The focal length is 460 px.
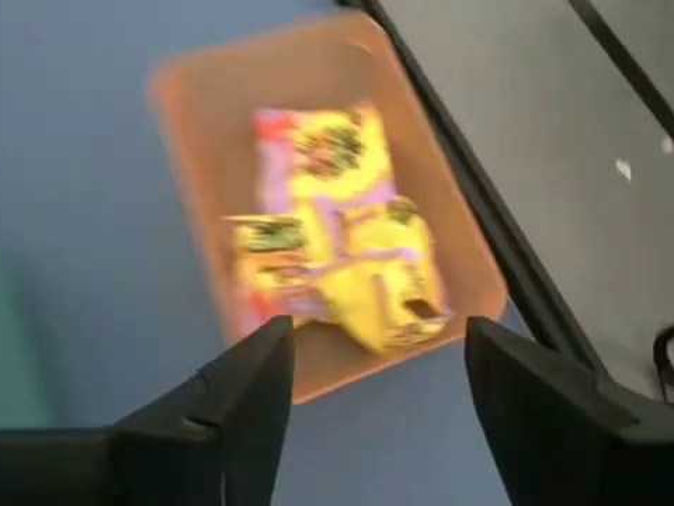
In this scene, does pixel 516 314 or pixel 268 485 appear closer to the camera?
pixel 268 485

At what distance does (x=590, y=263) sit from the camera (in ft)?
4.03

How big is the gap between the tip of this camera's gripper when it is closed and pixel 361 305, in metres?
0.13

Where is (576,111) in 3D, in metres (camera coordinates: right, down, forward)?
(0.716, -0.422, 1.347)

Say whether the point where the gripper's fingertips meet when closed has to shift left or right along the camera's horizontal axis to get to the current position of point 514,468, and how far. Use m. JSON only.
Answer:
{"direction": "right", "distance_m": 0.021}

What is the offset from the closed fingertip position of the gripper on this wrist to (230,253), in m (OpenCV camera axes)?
(-0.066, -0.019, 0.125)

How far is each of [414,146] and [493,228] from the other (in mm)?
70

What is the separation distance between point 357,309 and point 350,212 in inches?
2.26

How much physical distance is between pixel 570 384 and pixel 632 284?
4.529ft

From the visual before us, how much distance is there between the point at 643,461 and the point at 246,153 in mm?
266

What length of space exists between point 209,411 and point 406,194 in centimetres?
22.4

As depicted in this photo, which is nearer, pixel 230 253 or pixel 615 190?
pixel 230 253

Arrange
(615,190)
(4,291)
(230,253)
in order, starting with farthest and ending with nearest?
(615,190) → (4,291) → (230,253)

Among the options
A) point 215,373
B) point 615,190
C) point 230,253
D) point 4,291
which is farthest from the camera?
point 615,190

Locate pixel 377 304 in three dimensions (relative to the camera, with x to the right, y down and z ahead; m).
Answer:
(0.021, 0.027, 0.237)

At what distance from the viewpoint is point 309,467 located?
9.72 inches

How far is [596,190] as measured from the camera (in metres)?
1.29

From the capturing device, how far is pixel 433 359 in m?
0.27

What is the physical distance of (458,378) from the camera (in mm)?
265

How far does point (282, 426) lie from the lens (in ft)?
0.31

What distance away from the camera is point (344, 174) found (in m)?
0.27

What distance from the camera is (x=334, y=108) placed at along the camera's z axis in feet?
0.97

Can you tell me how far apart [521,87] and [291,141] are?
129.9cm

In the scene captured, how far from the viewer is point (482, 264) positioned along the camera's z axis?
0.22m

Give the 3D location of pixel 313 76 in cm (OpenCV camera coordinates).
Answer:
(-1.4, -10.5, 27.0)

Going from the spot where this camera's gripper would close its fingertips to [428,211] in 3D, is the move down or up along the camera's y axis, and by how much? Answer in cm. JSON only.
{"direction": "up", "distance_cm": 4.2}
